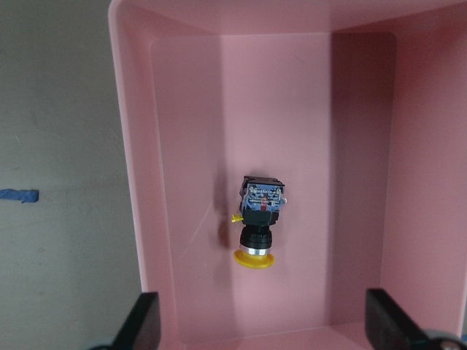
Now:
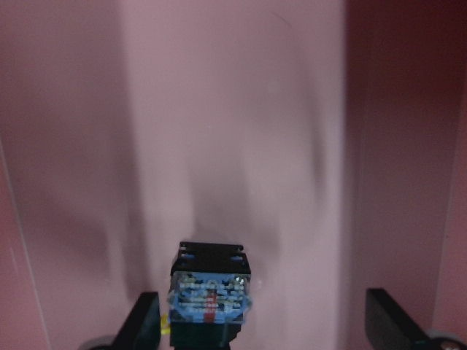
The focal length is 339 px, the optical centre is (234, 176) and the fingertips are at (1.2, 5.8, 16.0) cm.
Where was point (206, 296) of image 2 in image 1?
[263, 197]
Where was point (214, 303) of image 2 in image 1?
[266, 201]
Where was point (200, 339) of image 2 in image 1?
[258, 220]
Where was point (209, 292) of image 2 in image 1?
[264, 194]
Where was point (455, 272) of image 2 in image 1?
[394, 194]
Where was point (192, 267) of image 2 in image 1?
[255, 182]
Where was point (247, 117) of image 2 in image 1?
[281, 109]
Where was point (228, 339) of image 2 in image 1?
[272, 220]
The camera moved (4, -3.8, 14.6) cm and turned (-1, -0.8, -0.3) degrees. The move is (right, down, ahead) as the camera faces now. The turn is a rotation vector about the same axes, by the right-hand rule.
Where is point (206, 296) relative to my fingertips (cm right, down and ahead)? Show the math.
Same point in image 1: (263, 197)
Lens distortion: small
Without the rotation = (263, 197) rotated by (1, 0.8, 0.3) degrees = (268, 191)
Parallax in y = 191 - 296 = -105 px
Pixels from centre = 191 - 176 = 15 px
Depth = (focal length * move down - pixels from centre * move ahead) / parallax = (339 * (-3.8) - 15 * 14.6) / (-105) = (-1288.2 - 219) / (-105) = -1507.2 / (-105) = 14.4 cm
Right of the camera = (x - centre x) * depth / focal length = (206 - 234) * 14.4 / 339 = -1.2 cm
Down from the camera = (y - centre y) * depth / focal length = (296 - 176) * 14.4 / 339 = 5.1 cm
From the fingertips = (right, down, depth) - fingertips = (-1.2, 5.1, 14.4) - (1.2, 5.8, 16.0) = (-2.4, -0.7, -1.6) cm
Between the fingers? maybe
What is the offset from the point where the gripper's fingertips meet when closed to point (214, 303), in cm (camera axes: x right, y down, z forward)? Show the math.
Same point in image 1: (266, 201)
Lens distortion: small
Without the rotation = (266, 201) rotated by (1, 0.8, 0.3) degrees = (271, 195)
Parallax in y = 195 - 303 = -108 px
Pixels from centre = 195 - 176 = 19 px
Depth = (focal length * move down - pixels from centre * move ahead) / parallax = (339 * (-3.8) - 19 * 14.6) / (-108) = (-1288.2 - 277.4) / (-108) = -1565.6 / (-108) = 14.5 cm
Right of the camera = (x - centre x) * depth / focal length = (214 - 234) * 14.5 / 339 = -0.9 cm
Down from the camera = (y - centre y) * depth / focal length = (303 - 176) * 14.5 / 339 = 5.4 cm
From the fingertips = (right, down, depth) - fingertips = (-0.9, 5.4, 14.5) - (1.2, 5.8, 16.0) = (-2.1, -0.4, -1.5) cm
Between the fingers? maybe
